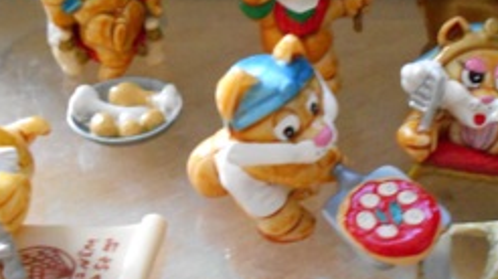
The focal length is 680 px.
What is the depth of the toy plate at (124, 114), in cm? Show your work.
Endpoints: (66, 110), (182, 110)
Physical size ~ 2.4 cm
Apparent size = 182 - 66 = 116 px
Depth = focal length * physical size / apparent size = 680 * 2.4 / 116 = 14.1 cm
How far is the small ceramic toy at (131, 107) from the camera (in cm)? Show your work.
Endpoints: (66, 120), (183, 101)
Physical size ~ 2.4 cm
Apparent size = sqrt((183 - 66)**2 + (120 - 101)**2) = 119 px
Depth = focal length * physical size / apparent size = 680 * 2.4 / 119 = 13.7 cm
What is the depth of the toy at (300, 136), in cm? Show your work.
Endpoints: (242, 57), (418, 262)
Physical size ~ 4.3 cm
Apparent size = sqrt((418 - 242)**2 + (262 - 57)**2) = 270 px
Depth = focal length * physical size / apparent size = 680 * 4.3 / 270 = 10.8 cm
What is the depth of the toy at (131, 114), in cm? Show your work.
Endpoints: (66, 110), (181, 110)
Physical size ~ 2.4 cm
Apparent size = 181 - 66 = 115 px
Depth = focal length * physical size / apparent size = 680 * 2.4 / 115 = 14.2 cm
